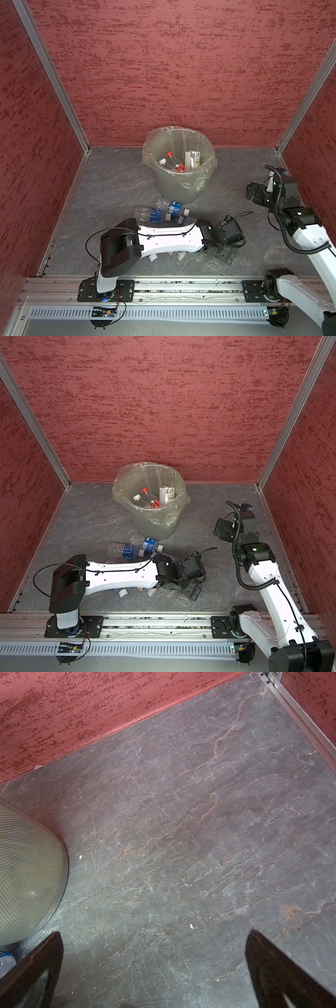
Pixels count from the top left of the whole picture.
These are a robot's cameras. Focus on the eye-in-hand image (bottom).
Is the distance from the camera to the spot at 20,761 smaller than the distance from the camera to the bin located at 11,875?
No.
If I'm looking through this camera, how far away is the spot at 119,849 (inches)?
About 13.5 in.
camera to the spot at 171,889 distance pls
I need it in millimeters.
Roughly 302 mm from the viewpoint.
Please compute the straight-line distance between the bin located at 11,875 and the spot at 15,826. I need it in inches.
About 2.7 in, straight-line.
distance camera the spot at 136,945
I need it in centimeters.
Its depth is about 28.4 cm.
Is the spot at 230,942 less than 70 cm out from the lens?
Yes.
